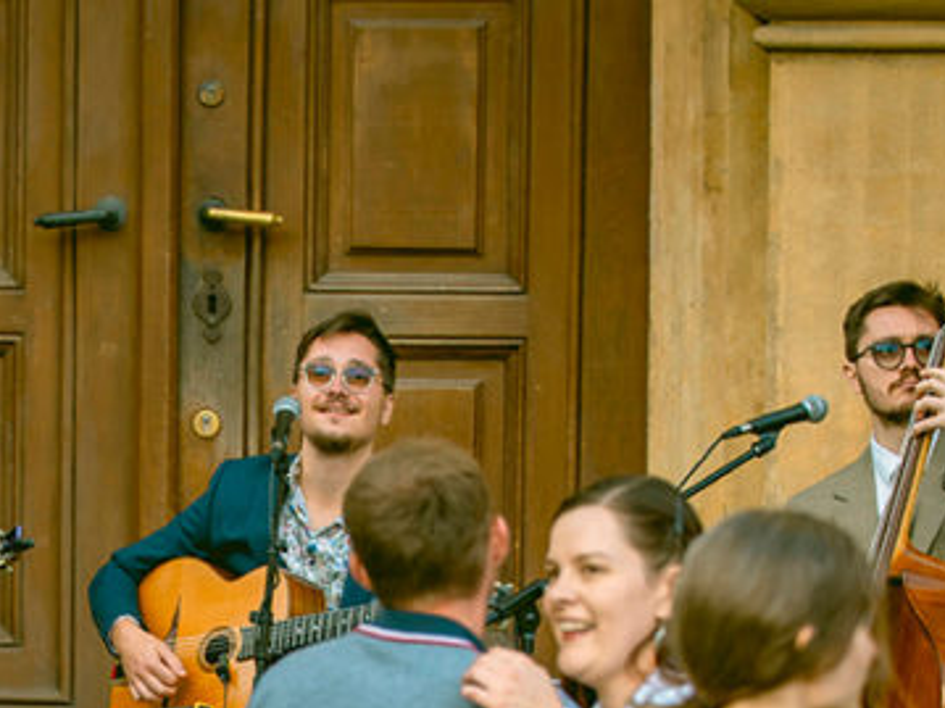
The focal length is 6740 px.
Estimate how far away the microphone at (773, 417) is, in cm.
1235.9
